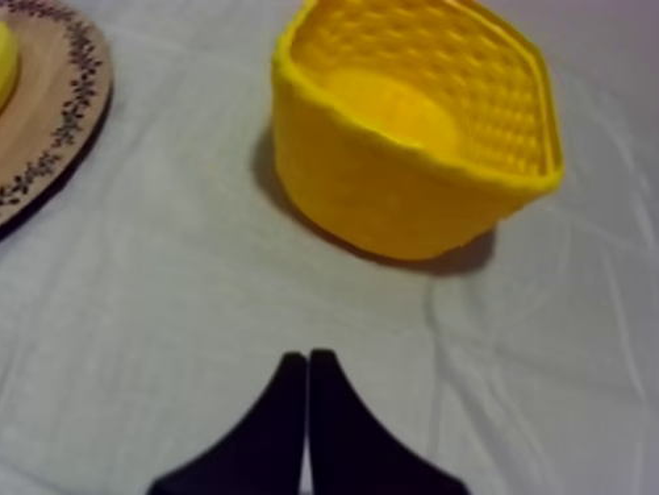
Q1. Let me know the depth of the basket located at (417,124). Answer in a sentence.
A1. Along the camera's viewing axis, the basket located at (417,124) is 42.9 centimetres out.

Q2. Let me know the depth of the spot at (642,119). Answer in a sentence.
A2. Along the camera's viewing axis, the spot at (642,119) is 61.9 centimetres out.

Q3. Let me know the depth of the spot at (499,274). Answer in a sentence.
A3. Along the camera's viewing axis, the spot at (499,274) is 36.7 centimetres out.

Q4. Let me know the depth of the spot at (211,270). Answer in a sentence.
A4. Along the camera's viewing axis, the spot at (211,270) is 30.0 centimetres out.

